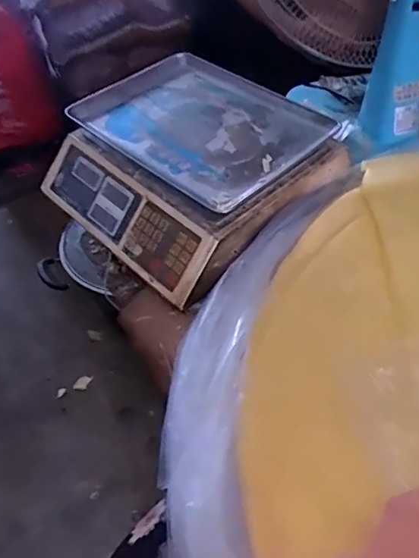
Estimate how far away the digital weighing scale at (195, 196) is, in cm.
70.4
